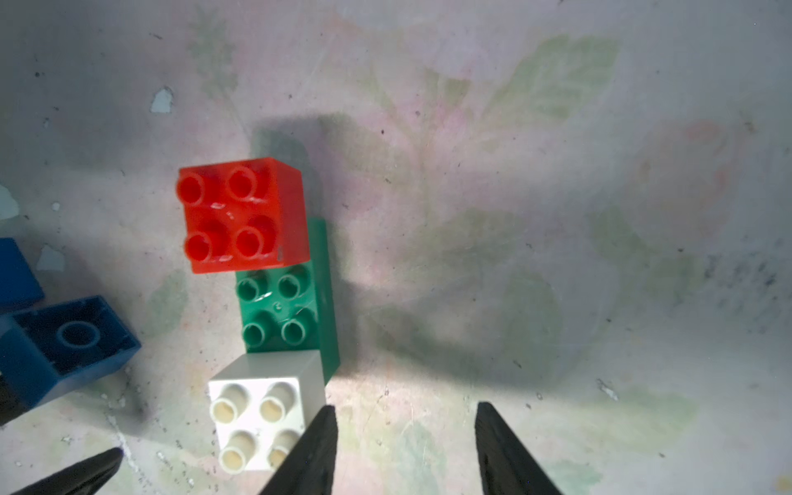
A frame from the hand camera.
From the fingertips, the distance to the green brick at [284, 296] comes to 5 centimetres.
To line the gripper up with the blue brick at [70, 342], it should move 14 centimetres to the left and 0 centimetres up.
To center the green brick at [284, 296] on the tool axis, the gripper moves 4 centimetres to the left and 3 centimetres up.
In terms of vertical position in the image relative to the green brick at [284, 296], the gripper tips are further down.
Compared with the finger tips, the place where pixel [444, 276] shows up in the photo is higher.
